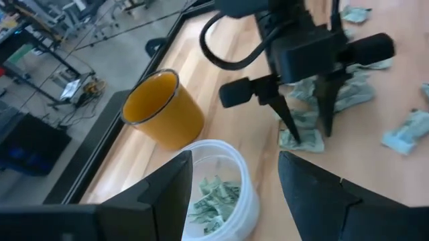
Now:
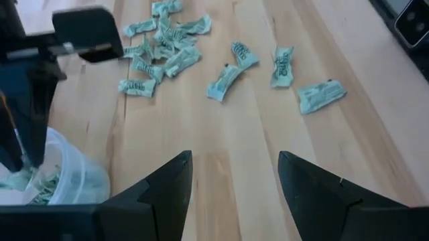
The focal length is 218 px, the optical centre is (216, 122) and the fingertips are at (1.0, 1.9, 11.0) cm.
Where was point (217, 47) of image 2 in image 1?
[399, 86]
